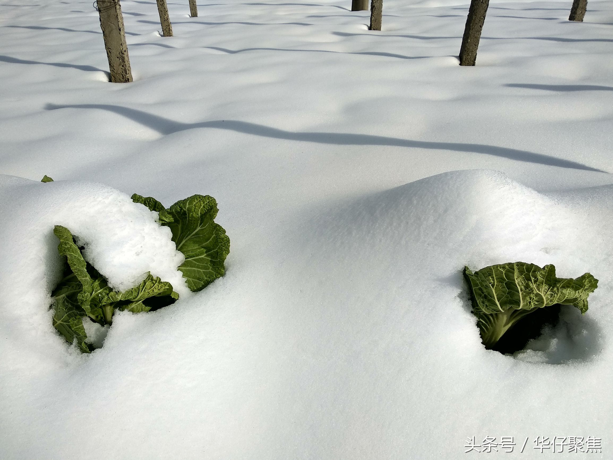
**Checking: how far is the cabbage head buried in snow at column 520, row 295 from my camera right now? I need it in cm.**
88.2 centimetres

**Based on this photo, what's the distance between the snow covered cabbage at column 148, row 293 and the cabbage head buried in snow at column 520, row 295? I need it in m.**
0.651 metres

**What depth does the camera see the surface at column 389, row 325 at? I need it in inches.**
37.4 inches

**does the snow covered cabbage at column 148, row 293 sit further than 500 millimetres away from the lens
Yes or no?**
yes

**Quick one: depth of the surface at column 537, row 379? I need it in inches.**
34.2 inches

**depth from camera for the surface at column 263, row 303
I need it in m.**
1.042 metres

